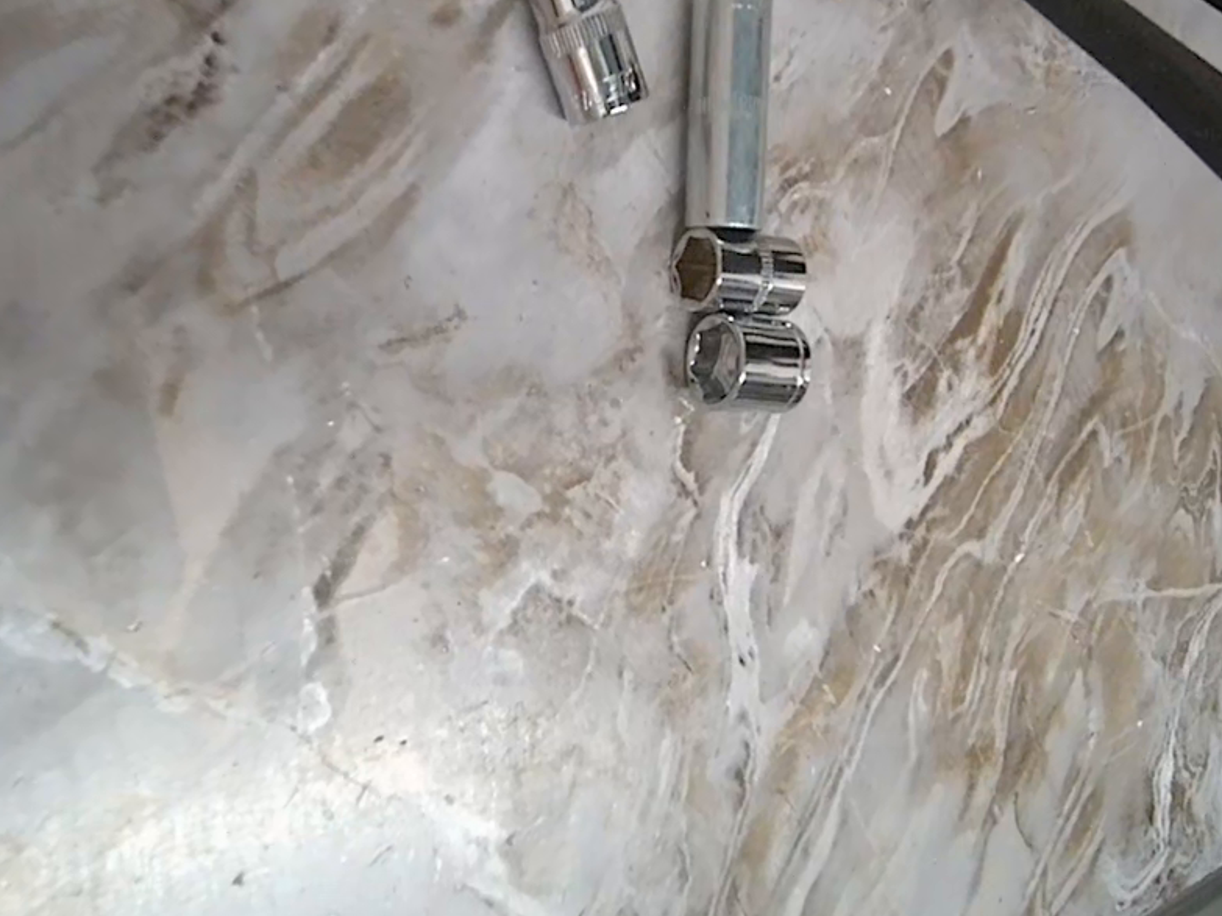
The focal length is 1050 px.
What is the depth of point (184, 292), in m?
0.17
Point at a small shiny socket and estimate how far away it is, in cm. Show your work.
Location: (743, 355)
Edge pixels: (686, 358), (809, 364)
Apparent size = √((809 - 686)² + (364 - 358)²) = 123 px
True size ≈ 2.6 cm
Depth = focal length · true size / apparent size = 1050 · 2.6 / 123 = 22.2 cm
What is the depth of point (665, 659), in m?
0.23
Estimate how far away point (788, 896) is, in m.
0.26
